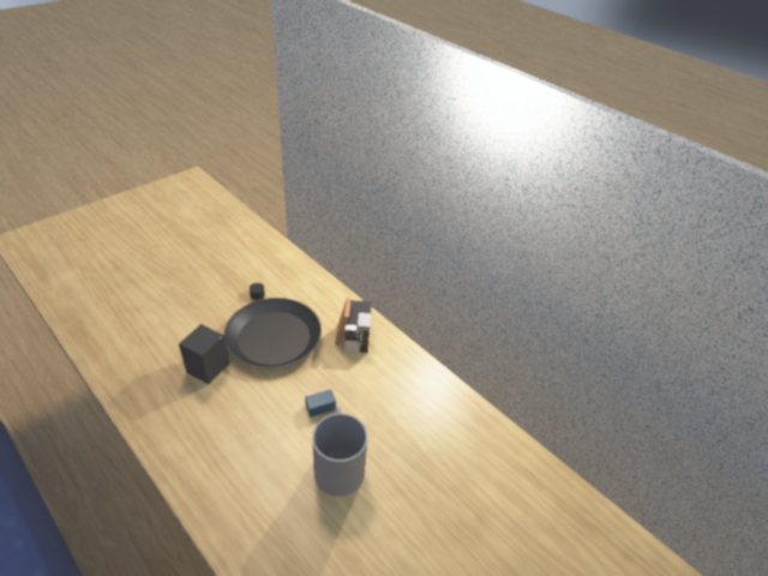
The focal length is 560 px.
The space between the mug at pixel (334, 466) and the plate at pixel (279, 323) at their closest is 6.4 inches.
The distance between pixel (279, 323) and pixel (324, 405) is 9.7 inches.
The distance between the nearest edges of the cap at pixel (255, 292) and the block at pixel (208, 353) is 6.5 inches.
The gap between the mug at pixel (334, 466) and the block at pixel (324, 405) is 1.8 inches.
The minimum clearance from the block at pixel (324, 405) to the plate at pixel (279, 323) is 3.2 inches.
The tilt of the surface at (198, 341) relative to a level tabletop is 0°.
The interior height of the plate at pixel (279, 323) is 0.8 inches.
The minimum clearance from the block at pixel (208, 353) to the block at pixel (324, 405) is 7.0 inches.
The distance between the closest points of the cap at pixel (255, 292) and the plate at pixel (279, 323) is 0.8 inches.
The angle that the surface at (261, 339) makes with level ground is 0°.
